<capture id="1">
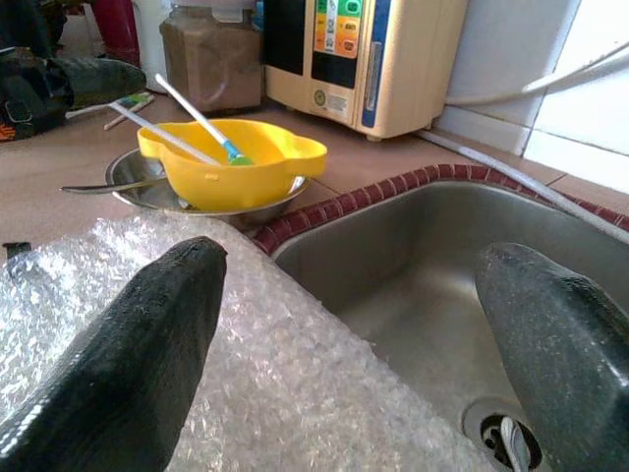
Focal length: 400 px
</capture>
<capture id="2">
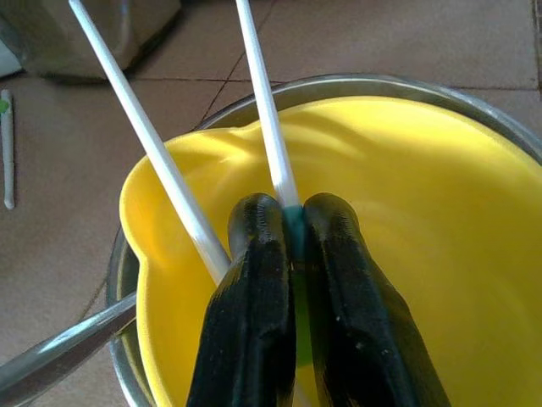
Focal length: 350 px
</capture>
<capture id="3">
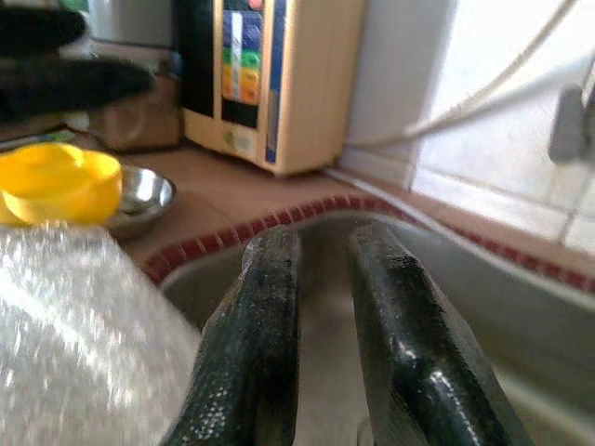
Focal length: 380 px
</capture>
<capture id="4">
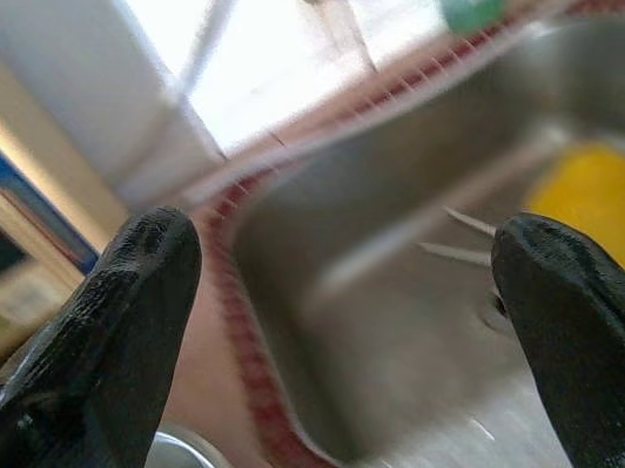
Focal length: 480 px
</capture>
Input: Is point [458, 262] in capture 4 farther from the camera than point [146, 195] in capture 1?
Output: Yep.
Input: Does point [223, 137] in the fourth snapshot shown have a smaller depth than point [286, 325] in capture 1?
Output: Nope.
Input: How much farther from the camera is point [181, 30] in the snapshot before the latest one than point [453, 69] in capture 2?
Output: 333 mm.
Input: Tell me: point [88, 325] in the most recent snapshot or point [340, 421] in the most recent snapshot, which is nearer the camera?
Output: Point [88, 325] in the most recent snapshot.
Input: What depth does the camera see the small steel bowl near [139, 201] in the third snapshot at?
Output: 376 mm.
